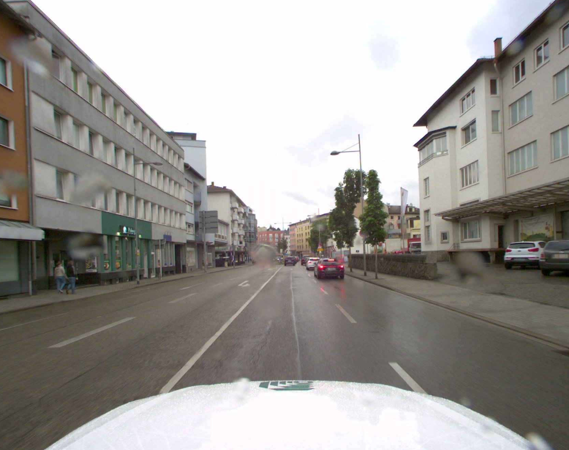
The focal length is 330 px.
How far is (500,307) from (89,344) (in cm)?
1006

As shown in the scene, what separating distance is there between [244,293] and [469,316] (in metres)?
9.05

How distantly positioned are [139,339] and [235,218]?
68.2m

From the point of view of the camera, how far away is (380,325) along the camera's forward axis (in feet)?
24.0

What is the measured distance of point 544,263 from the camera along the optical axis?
14584mm

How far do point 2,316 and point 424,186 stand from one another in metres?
40.2

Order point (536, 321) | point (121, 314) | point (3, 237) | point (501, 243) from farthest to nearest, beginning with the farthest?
point (501, 243) > point (3, 237) > point (121, 314) > point (536, 321)

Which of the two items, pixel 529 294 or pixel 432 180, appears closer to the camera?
pixel 529 294

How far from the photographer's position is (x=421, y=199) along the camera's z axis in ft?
135

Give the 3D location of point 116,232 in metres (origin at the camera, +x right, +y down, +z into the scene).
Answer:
(-12.35, 0.58, 24.20)

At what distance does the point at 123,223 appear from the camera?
25255 millimetres

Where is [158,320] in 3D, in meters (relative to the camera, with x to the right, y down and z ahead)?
(-3.24, 2.42, 8.26)

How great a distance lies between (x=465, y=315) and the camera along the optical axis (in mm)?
8353

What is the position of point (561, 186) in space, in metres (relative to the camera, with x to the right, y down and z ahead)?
(16.66, -2.21, 20.34)

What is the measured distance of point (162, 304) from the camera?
37.5 feet

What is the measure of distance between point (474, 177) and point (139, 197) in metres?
34.0

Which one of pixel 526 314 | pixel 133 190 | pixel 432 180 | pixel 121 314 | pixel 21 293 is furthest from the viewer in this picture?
pixel 432 180

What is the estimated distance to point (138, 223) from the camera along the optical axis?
27819mm

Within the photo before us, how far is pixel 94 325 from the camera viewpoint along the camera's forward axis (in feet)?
25.7

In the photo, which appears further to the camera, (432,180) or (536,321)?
(432,180)

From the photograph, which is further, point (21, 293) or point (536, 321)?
point (21, 293)

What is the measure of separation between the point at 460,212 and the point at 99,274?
31196 millimetres

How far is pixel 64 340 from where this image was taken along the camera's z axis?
6.28 meters
